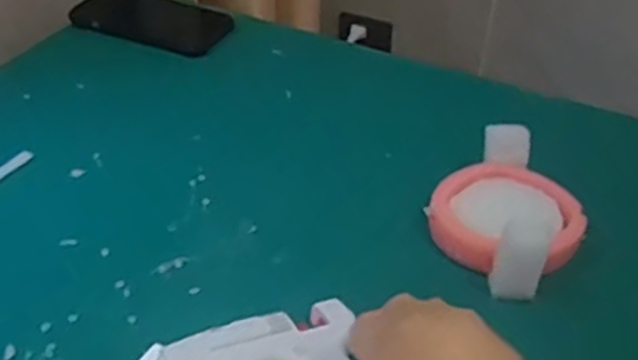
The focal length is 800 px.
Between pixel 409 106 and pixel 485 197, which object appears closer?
pixel 485 197

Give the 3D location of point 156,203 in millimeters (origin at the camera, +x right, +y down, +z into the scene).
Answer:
(-119, 17, 585)

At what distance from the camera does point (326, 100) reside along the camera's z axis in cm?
70.0

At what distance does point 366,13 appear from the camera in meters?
1.19

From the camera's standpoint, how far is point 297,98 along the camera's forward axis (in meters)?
0.70

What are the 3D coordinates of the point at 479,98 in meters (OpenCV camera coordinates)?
(0.139, -0.070, 0.684)

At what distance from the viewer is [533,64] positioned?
3.726 ft

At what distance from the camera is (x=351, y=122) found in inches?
26.63

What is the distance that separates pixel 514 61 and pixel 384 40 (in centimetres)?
19.5

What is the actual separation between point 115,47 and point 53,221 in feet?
0.82

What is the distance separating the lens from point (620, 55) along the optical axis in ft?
3.45

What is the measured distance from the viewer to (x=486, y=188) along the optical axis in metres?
0.56

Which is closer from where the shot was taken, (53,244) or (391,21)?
(53,244)

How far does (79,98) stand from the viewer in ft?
2.26

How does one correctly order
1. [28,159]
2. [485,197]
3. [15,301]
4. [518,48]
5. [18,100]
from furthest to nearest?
1. [518,48]
2. [18,100]
3. [28,159]
4. [485,197]
5. [15,301]

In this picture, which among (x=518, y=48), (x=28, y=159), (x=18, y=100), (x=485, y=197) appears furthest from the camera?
(x=518, y=48)

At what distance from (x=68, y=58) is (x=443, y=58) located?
616 millimetres

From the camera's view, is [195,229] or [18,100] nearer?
[195,229]

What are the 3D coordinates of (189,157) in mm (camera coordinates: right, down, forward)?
(-103, -18, 635)

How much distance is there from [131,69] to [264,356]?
380mm

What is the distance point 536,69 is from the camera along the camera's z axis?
114.0cm

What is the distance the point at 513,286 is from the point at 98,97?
0.39 meters

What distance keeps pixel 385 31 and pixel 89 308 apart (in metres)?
0.79
